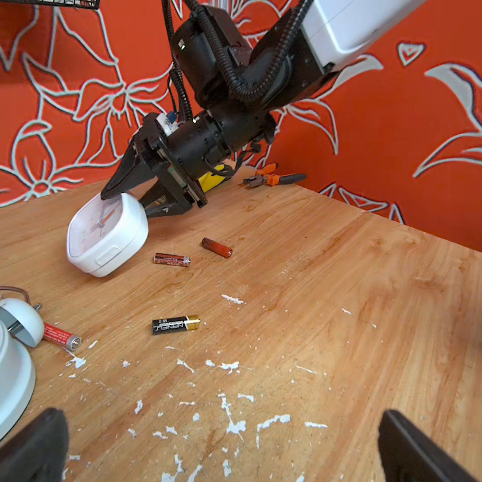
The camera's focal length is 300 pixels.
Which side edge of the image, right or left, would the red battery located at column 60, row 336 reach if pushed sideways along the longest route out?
right

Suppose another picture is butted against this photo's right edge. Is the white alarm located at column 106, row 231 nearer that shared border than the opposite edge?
no

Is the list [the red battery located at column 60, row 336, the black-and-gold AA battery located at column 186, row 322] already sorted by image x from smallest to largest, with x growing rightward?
yes

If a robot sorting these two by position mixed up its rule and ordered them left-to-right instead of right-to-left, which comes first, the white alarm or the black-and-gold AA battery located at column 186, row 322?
the white alarm

